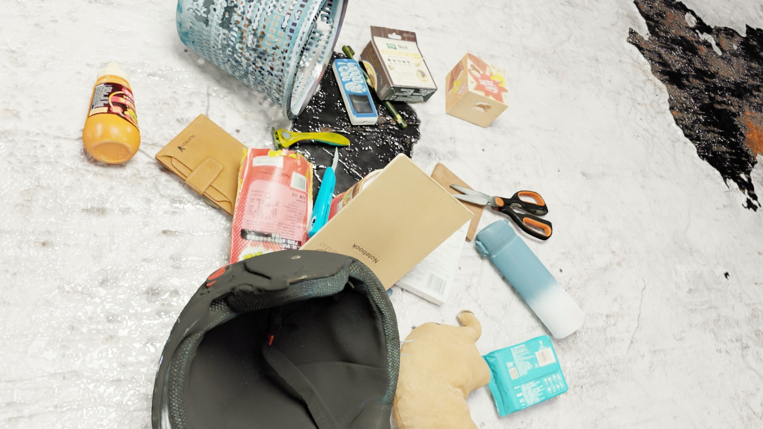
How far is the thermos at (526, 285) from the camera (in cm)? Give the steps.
Edges: (485, 227), (573, 332)
True size across the line of sight ≈ 23.0 cm
Size in the image = √((573 - 485)² + (332 - 227)²) = 137 px
Focal length ≈ 550 px
Distance from the camera = focal length × true size / size in the image = 550 × 23.0 / 137 = 92.3 cm
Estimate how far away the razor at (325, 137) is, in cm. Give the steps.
Edges: (273, 138), (349, 144)
True size across the line of sight ≈ 12.0 cm
Size in the image = √((349 - 273)² + (144 - 138)²) = 76 px
Distance from the camera = focal length × true size / size in the image = 550 × 12.0 / 76 = 86.8 cm
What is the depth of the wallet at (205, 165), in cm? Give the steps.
Edges: (157, 152), (233, 212)
True size across the line of sight ≈ 13.5 cm
Size in the image = √((233 - 157)² + (212 - 152)²) = 97 px
Distance from the camera = focal length × true size / size in the image = 550 × 13.5 / 97 = 76.5 cm
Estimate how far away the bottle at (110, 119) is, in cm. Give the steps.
Edges: (102, 68), (119, 164)
True size across the line of sight ≈ 12.8 cm
Size in the image = √((119 - 102)² + (164 - 68)²) = 97 px
Distance from the camera = focal length × true size / size in the image = 550 × 12.8 / 97 = 72.6 cm
